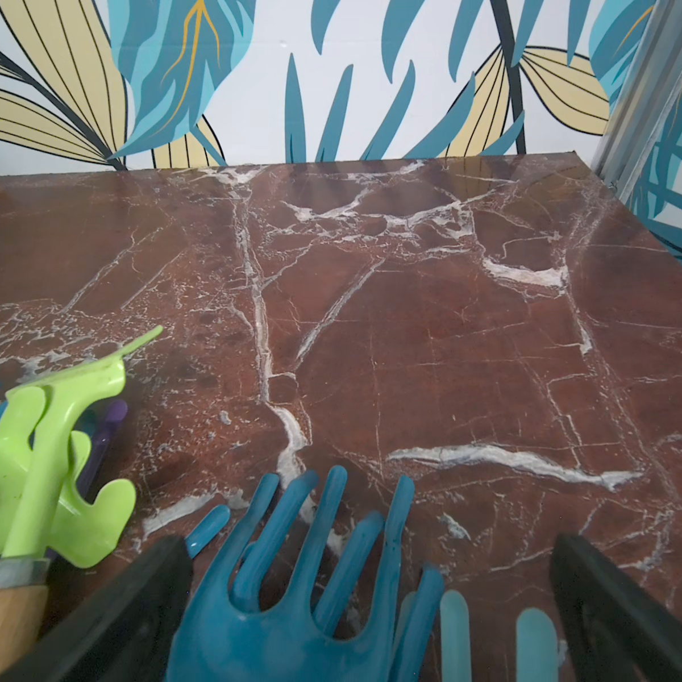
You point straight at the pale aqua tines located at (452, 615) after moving 1 in right and 3 in down.
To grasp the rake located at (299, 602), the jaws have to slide left.
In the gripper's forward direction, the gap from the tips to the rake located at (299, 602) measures 1 in.
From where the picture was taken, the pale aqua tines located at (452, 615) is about 6 in away.
